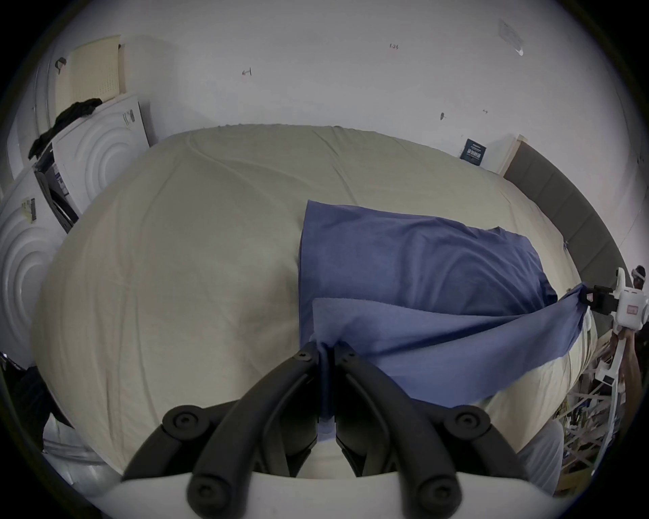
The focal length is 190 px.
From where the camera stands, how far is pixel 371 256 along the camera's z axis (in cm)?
25.8

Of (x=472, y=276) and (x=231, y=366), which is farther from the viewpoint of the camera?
(x=472, y=276)

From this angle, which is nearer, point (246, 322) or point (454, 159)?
point (246, 322)

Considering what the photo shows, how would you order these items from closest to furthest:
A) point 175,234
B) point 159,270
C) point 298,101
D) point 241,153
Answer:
point 159,270 → point 175,234 → point 241,153 → point 298,101

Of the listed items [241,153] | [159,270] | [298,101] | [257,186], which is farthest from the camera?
[298,101]

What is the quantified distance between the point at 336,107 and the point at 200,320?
965 mm

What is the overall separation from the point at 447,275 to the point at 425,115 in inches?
37.16

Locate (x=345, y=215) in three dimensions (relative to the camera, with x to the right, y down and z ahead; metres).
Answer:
(0.033, -0.070, 0.296)

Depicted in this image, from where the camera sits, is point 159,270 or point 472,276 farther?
point 472,276

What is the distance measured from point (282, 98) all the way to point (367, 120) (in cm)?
42.2

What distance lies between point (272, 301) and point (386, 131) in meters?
0.982

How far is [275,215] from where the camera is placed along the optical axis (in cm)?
29.4

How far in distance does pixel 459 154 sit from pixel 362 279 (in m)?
1.167

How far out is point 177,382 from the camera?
0.455ft

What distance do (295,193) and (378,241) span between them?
17.4 cm

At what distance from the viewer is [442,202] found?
39.5 centimetres

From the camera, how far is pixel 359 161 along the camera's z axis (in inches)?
18.46

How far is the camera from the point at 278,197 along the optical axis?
1.055 ft

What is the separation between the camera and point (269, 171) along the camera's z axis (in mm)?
380

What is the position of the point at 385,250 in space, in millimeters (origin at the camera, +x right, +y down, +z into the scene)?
(87, -14, 266)

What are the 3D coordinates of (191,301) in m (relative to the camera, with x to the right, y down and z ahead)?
(-0.162, 0.051, 0.195)

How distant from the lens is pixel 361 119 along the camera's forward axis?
0.757 m

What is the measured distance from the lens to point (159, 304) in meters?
0.184
